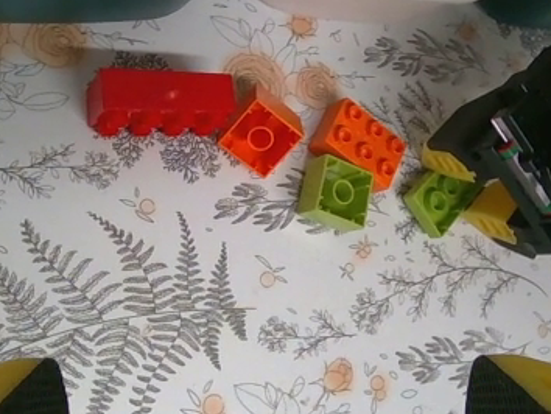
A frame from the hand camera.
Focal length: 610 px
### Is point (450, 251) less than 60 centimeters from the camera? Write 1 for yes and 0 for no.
1

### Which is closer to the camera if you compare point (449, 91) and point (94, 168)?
point (94, 168)

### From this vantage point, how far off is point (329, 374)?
around 32.8 centimeters

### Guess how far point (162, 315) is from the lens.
around 28.8 centimeters

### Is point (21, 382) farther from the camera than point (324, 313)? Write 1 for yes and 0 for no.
0

